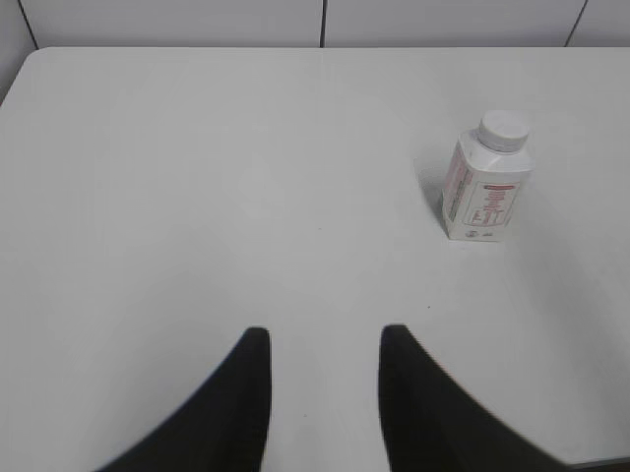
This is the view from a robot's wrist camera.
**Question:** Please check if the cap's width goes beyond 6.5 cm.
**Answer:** No.

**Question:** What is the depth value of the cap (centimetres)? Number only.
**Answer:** 36.0

